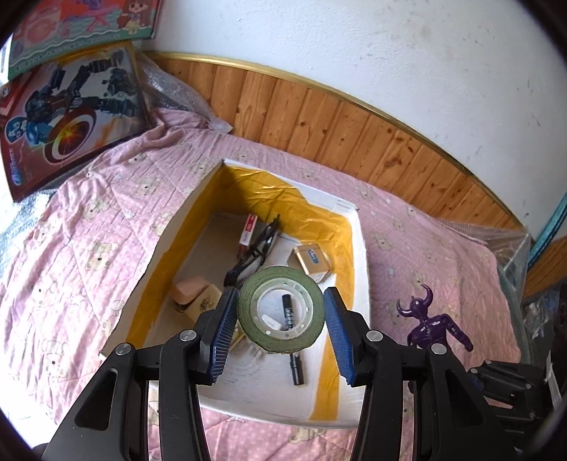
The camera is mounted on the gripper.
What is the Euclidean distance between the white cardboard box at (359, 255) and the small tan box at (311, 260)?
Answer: 79mm.
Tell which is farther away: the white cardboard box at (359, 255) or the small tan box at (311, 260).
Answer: The small tan box.
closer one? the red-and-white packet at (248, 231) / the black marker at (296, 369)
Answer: The black marker.
